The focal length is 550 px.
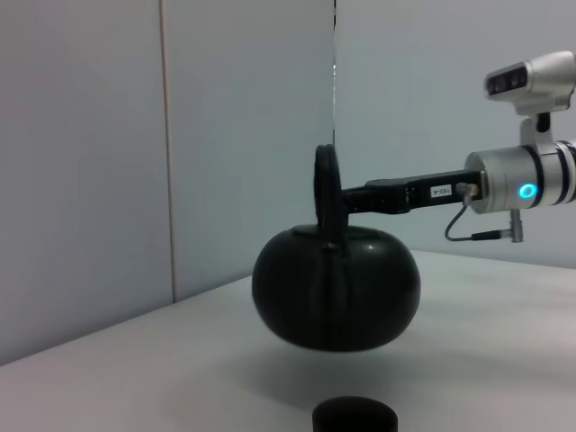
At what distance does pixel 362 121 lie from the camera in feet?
2.99

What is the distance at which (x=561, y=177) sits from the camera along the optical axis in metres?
0.46

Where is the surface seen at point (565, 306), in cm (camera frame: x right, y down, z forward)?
(31.5, 9.8, 61.5)

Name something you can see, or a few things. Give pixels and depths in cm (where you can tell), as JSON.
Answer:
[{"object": "handle", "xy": [326, 185]}, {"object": "teapot", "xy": [337, 288], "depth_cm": 37.0}]

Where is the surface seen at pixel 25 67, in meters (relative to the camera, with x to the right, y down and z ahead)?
(-0.222, -0.131, 0.479)

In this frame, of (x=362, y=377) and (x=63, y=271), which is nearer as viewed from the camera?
(x=362, y=377)

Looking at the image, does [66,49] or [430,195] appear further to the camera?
[66,49]

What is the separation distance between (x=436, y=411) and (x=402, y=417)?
26mm

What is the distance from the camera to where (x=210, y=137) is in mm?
678

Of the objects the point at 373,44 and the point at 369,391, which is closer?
the point at 369,391

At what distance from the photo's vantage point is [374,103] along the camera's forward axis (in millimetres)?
893

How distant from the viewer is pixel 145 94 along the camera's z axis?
589 mm

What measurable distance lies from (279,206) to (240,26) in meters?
0.26

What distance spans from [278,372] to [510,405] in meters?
0.18

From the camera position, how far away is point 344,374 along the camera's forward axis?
1.487ft

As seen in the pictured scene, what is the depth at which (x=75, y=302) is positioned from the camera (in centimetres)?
54.6

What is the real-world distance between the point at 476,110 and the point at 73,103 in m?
0.57

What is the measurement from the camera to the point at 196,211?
67.2 centimetres
